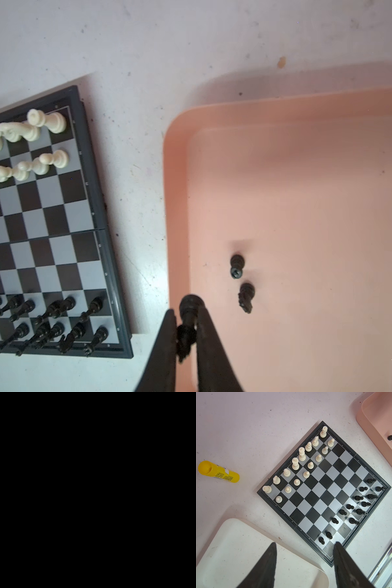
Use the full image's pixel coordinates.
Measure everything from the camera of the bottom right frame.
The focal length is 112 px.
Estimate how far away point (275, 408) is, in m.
0.322
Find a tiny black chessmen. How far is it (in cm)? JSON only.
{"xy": [358, 497], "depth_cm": 28.3}
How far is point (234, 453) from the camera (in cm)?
30.3
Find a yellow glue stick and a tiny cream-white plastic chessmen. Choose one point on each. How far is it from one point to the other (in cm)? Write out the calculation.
Yellow glue stick: at (218, 471), depth ≈ 21.7 cm
Tiny cream-white plastic chessmen: at (301, 453), depth ≈ 26.1 cm
Gap in the image plane ≈ 16.7 cm
Depth gap = 26.1 - 21.7 = 4.4 cm
Distance = √(gap in the image plane² + depth gap²) = √(16.7² + 4.4²) = 17.3 cm
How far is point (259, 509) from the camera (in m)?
0.292
